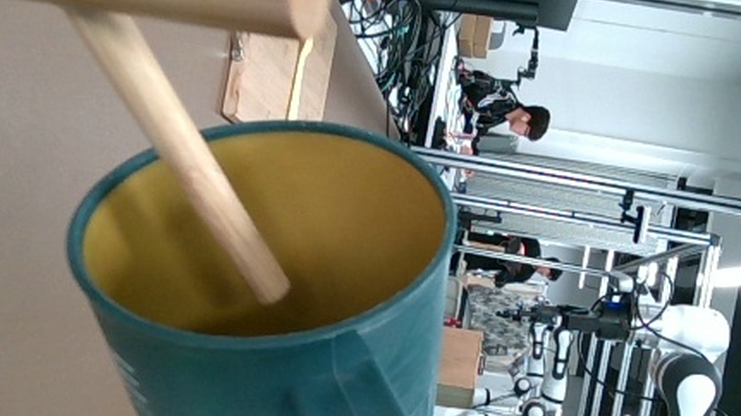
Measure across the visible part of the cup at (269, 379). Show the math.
True size ≈ 6.8 cm
Edge pixels: (117, 367), (434, 393)
Size in the image = √((434 - 117)² + (393 - 367)²) = 318 px
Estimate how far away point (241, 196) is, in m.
0.173
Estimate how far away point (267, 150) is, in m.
0.168
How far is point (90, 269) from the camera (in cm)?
13.0
